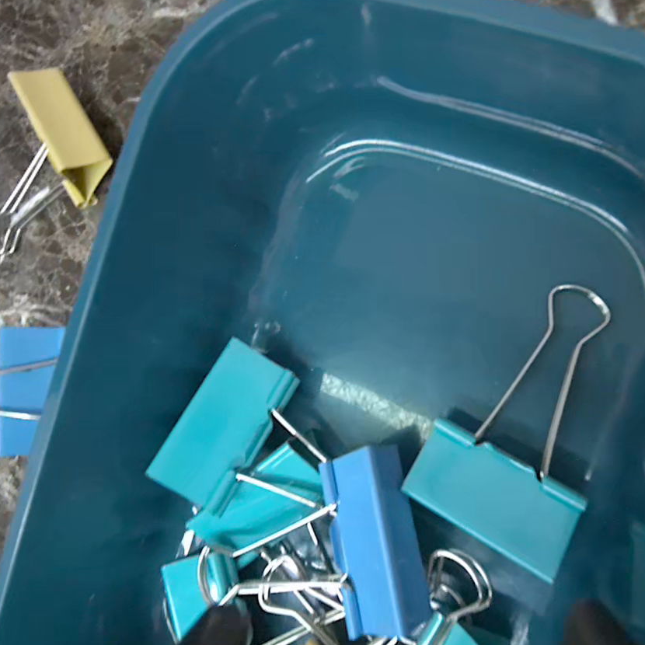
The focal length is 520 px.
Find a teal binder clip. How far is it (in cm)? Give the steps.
Pixel: (503, 500)
Edges: (475, 536), (599, 298)
Apparent span = sqrt((599 - 475)**2 + (536 - 298)**2) = 268 px
Real span ~ 7.9 cm
Distance = focal length * real span / apparent span = 520 * 7.9 / 268 = 15.3 cm
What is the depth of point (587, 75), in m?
0.116
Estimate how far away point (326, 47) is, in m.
0.147
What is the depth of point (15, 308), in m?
0.244
